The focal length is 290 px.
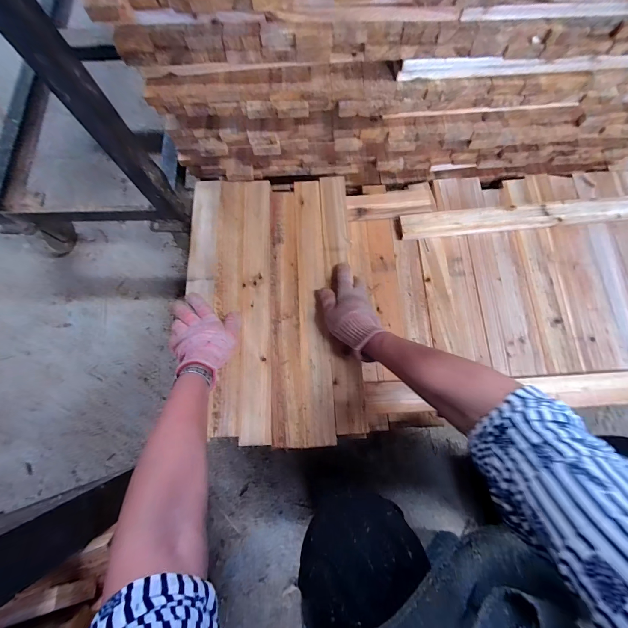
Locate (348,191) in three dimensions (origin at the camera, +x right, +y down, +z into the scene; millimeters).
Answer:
(82, -287, 687)

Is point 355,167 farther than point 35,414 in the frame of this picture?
No

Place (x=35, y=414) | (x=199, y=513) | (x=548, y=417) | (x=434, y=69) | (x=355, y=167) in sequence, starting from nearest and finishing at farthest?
(x=548, y=417)
(x=199, y=513)
(x=434, y=69)
(x=355, y=167)
(x=35, y=414)

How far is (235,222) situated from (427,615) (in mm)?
628

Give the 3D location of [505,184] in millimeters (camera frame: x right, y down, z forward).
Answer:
(444, -299, 676)

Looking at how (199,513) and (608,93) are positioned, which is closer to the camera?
(199,513)

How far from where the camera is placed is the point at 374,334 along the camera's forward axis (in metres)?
0.43

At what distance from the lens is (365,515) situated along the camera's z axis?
0.30 m

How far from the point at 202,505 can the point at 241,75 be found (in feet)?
2.04

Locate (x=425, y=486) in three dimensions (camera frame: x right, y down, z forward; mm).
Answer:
(254, 392, 667)

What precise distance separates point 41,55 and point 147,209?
1.165 feet

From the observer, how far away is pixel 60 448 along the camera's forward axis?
0.71 meters

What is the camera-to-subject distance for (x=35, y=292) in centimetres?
80.2

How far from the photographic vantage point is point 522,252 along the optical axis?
62.5 centimetres

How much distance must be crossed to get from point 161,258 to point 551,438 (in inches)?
35.32

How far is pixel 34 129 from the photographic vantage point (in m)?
0.74

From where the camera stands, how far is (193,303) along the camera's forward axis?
0.53 meters

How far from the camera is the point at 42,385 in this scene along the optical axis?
74.5cm

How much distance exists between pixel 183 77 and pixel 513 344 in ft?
2.52

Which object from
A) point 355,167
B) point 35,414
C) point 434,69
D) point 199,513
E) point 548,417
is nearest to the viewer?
point 548,417

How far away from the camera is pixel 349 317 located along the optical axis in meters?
0.46

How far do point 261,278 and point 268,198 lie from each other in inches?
7.19

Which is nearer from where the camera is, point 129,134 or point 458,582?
point 458,582
